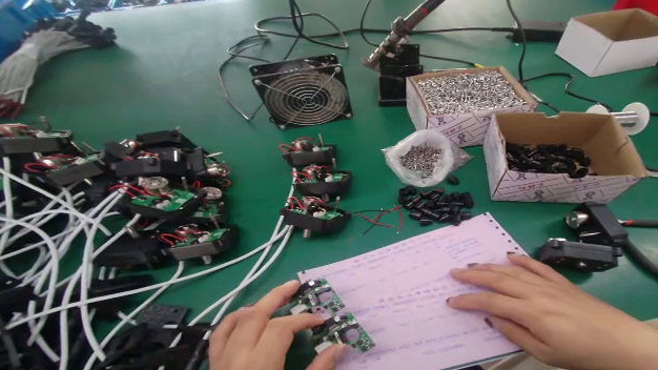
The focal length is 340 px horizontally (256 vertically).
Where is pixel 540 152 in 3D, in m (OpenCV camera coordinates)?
(0.288, -0.061, 0.424)

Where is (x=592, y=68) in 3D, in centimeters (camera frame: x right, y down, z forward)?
(44.5, -26.6, 51.7)

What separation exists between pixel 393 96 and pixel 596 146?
30.8 cm

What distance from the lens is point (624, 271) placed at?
304 mm

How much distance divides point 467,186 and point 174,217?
342mm

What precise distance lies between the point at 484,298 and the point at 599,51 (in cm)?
56.2

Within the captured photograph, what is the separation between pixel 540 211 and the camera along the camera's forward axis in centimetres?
37.1

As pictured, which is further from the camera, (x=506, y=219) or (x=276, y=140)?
(x=276, y=140)

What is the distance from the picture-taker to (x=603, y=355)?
0.21 m

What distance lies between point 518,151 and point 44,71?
95.8 cm

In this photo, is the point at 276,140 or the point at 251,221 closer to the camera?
the point at 251,221

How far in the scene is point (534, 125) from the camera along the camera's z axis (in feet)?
1.29

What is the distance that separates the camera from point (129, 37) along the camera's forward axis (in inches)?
35.20

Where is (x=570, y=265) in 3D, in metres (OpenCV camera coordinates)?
(0.235, 0.104, 0.291)

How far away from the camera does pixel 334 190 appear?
41.8 centimetres

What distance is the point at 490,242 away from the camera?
1.170ft

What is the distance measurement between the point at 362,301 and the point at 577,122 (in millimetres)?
382

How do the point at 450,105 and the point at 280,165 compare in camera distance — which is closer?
the point at 450,105

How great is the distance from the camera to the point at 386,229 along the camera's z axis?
396 mm

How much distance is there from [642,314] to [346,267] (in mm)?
297

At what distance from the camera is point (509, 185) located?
34.7 cm

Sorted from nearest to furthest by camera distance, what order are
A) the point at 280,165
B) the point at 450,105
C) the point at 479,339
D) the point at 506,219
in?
the point at 479,339
the point at 506,219
the point at 450,105
the point at 280,165

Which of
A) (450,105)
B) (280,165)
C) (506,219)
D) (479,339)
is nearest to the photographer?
(479,339)
